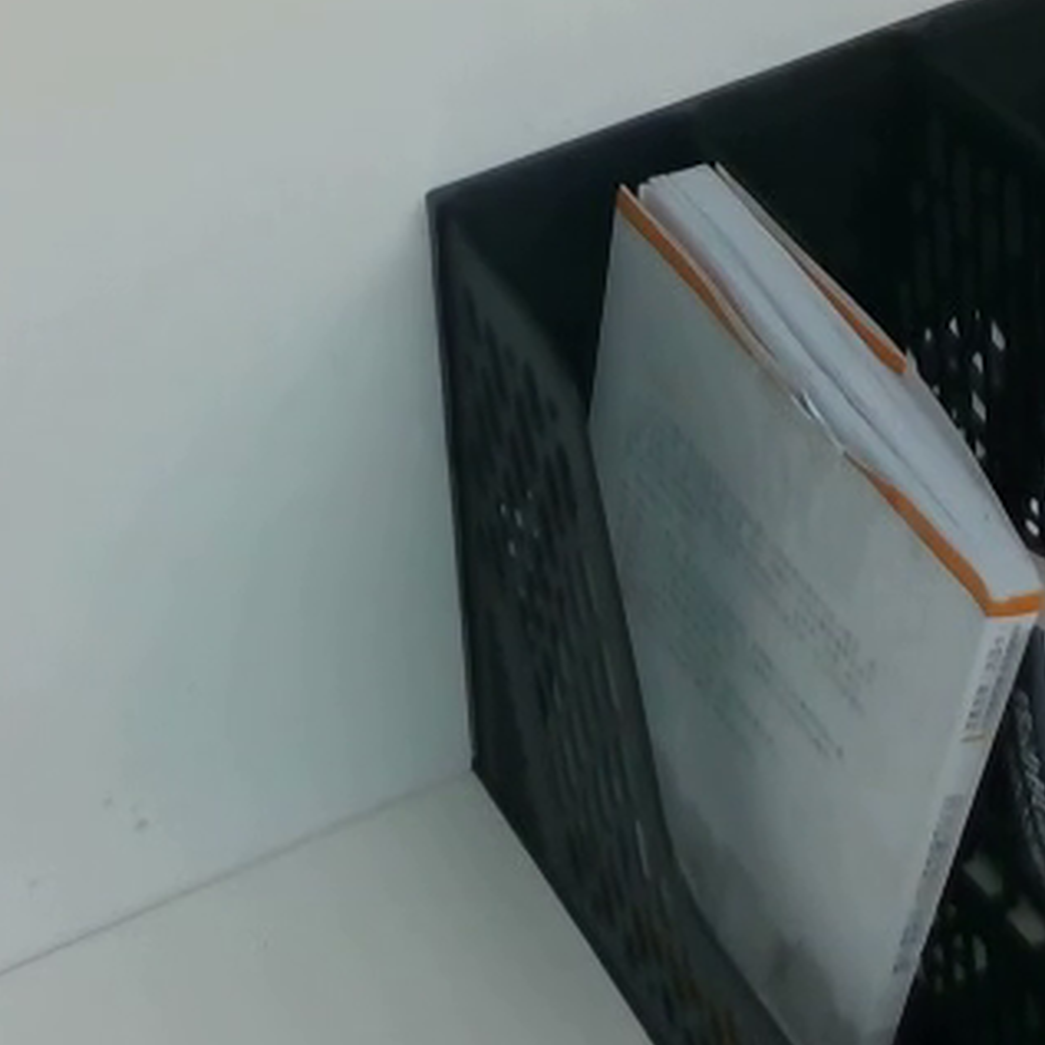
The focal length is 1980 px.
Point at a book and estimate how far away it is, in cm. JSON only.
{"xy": [822, 568], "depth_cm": 53.7}
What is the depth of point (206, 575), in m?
0.654
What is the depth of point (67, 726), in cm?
67.1
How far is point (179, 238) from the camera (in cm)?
56.3
